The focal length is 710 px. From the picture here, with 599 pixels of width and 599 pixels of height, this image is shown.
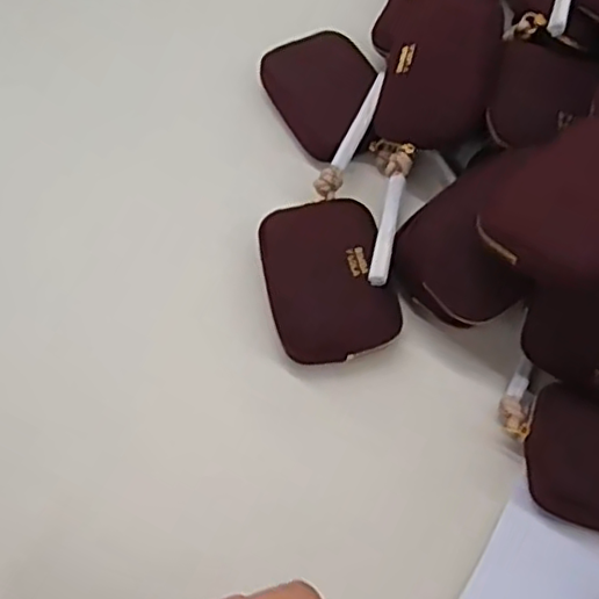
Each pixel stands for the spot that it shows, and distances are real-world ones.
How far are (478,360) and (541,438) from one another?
6.7 cm

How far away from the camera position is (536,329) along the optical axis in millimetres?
426

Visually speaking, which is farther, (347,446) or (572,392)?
(347,446)

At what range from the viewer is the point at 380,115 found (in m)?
0.523

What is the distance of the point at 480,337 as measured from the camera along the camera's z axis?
18.47 inches

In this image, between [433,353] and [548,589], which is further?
[433,353]

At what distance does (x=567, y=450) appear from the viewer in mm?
413

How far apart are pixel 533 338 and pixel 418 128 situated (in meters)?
0.170

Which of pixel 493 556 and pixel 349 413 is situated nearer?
pixel 493 556

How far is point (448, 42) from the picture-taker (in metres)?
0.493

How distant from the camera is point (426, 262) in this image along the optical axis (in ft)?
1.457

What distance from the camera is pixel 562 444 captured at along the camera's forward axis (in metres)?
0.416

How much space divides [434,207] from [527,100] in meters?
0.109

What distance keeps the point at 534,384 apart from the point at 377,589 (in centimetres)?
16.2

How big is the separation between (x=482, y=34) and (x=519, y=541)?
333mm

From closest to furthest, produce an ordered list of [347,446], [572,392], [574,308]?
[574,308] < [572,392] < [347,446]

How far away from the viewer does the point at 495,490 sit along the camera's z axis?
43.1 centimetres

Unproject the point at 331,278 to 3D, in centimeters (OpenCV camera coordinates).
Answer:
(2.1, -1.4, 46.9)

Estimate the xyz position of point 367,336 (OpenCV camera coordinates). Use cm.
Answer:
(4.4, 2.3, 45.6)

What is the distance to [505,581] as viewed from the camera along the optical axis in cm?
40.8

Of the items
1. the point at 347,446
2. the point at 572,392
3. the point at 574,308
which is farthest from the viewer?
the point at 347,446

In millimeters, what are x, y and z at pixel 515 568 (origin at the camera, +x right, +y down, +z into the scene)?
(125, 154, 409)

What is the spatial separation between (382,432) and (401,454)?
0.019m
